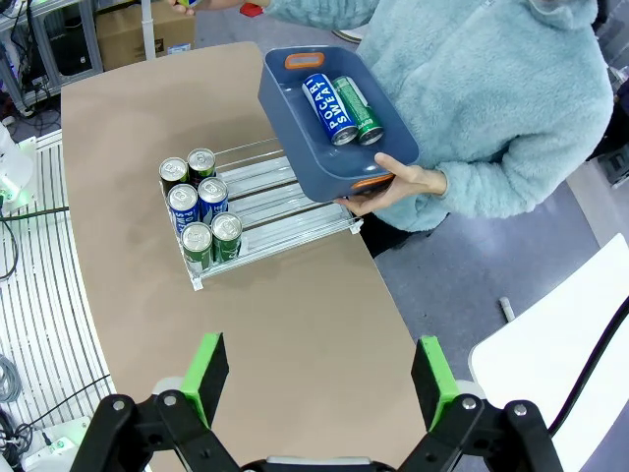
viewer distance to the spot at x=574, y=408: 761 millimeters.
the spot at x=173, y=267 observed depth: 662 millimeters.
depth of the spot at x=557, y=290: 896 millimeters.
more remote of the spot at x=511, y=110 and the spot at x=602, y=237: The spot at x=602, y=237.
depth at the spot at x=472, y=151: 569 millimeters.
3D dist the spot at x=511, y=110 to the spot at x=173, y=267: 670 millimeters.
